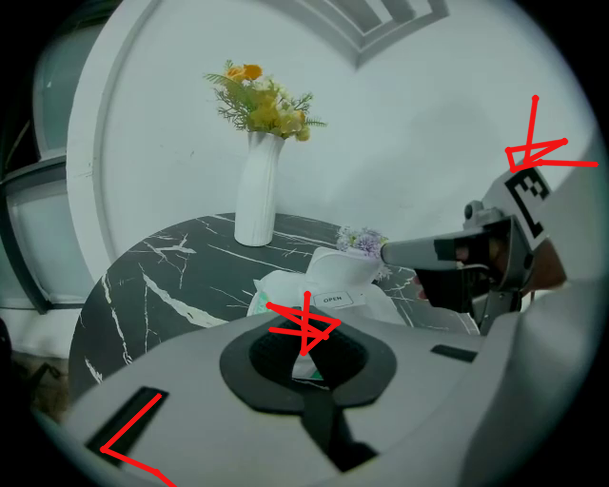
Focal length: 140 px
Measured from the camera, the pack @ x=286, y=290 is 6.1 inches away.
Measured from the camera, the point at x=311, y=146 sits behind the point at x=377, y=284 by 11.3 inches.
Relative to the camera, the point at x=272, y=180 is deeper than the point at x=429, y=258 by 6.9 inches.
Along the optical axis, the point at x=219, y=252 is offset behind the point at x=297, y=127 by 1.5 inches.
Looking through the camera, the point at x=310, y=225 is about 22.0 inches away.
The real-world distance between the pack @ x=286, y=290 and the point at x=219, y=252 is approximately 7.5 inches.
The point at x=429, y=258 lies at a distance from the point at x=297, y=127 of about 11.3 inches.
